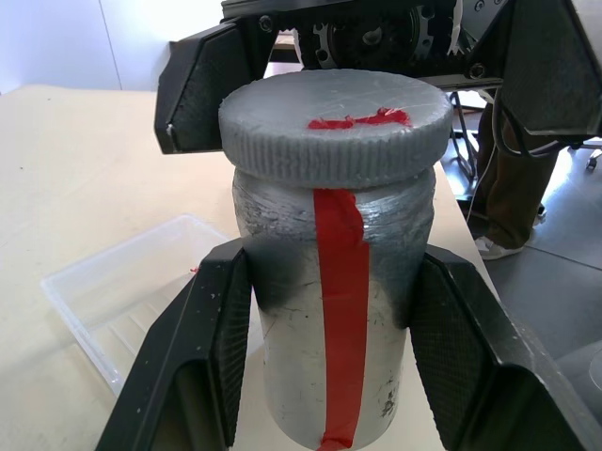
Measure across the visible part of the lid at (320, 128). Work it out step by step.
Physical size ≈ 4.3 cm
Edges: (221, 128), (450, 128)
Size in the image = 450 - 221 = 229 px
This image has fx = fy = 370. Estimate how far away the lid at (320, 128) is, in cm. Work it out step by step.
Depth = focal length × physical size / size in the image = 370 × 4.3 / 229 = 6.9 cm
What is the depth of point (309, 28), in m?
0.109
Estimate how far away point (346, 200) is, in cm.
6.5
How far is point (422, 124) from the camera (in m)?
0.064
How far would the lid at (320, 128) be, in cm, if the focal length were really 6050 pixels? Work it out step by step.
Depth = focal length × physical size / size in the image = 6050 × 4.3 / 229 = 113.6 cm
